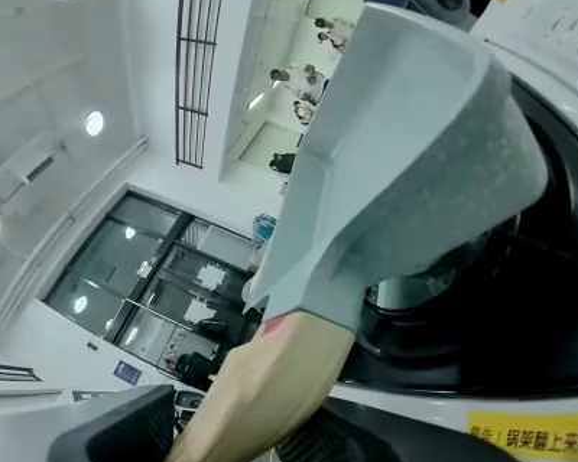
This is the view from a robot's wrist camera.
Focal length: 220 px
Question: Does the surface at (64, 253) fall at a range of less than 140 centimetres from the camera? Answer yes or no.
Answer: no

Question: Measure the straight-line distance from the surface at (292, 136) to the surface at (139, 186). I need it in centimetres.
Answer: Best guess: 583.5 centimetres.

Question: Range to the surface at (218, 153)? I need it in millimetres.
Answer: Maybe 5255 millimetres.

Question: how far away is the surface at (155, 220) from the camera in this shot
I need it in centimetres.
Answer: About 483.1 centimetres.

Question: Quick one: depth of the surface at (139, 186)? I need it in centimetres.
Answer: Around 480.9 centimetres.

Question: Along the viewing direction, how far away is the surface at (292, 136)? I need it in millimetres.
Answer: Looks like 8449 millimetres.

